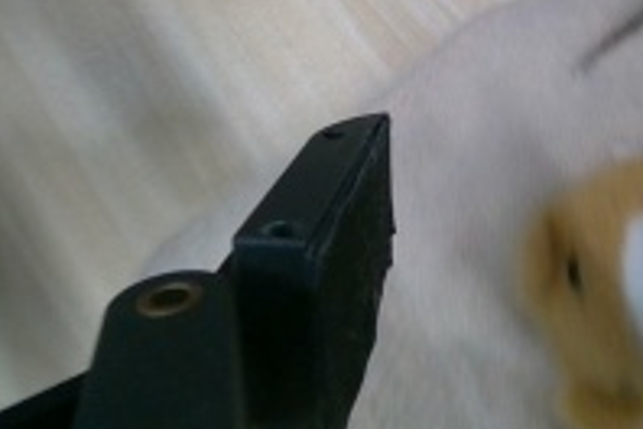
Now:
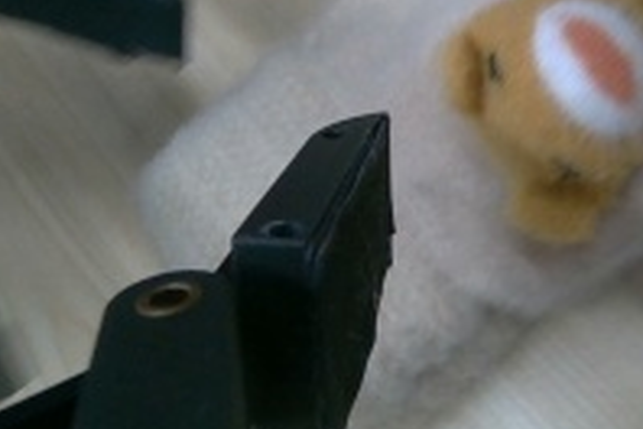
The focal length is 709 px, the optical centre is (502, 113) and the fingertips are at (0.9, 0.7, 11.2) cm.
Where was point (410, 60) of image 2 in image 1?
[470, 211]
